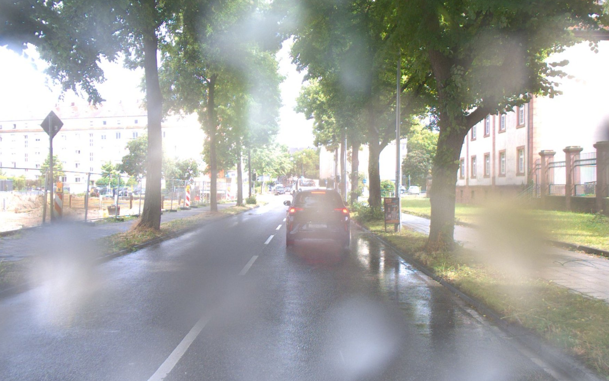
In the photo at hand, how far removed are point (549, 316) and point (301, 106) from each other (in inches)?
1683

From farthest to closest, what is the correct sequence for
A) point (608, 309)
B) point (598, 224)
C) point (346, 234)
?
1. point (598, 224)
2. point (346, 234)
3. point (608, 309)

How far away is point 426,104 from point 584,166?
13.7 m

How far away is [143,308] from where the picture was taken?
761 centimetres

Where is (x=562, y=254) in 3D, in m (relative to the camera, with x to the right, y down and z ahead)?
(6.05, 1.43, 12.92)

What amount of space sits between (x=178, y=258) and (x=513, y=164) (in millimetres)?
33581

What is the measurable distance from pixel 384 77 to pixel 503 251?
40.9 feet

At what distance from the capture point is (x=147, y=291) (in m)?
9.06

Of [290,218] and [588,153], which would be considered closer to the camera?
[290,218]

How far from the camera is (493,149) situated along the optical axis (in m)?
45.8

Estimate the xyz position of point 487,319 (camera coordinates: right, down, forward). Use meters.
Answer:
(2.28, 1.53, 6.88)

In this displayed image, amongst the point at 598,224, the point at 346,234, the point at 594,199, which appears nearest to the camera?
the point at 346,234

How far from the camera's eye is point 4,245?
1535 cm

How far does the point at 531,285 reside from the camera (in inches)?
337

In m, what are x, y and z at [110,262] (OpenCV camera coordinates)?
(-4.58, 1.62, 13.27)

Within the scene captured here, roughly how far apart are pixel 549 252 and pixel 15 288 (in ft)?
37.5

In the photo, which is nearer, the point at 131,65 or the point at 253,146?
the point at 131,65

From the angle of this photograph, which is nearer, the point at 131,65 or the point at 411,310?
the point at 411,310

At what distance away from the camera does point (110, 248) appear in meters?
15.4

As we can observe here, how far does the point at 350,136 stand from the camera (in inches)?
1438

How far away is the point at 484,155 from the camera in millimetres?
48178

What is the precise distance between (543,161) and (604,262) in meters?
26.3

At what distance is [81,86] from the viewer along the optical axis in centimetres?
2007
